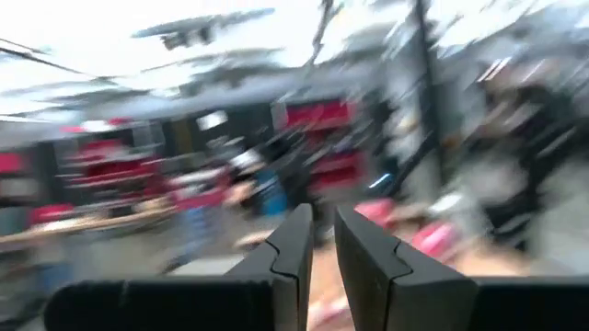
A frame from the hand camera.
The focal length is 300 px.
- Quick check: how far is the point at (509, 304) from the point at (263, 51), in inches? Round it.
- About 162 in
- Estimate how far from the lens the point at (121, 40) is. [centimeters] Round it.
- About 366 cm
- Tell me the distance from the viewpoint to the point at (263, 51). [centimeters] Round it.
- About 383 cm
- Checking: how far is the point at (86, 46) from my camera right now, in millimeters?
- About 3611 mm
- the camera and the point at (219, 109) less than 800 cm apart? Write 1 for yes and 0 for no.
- 1
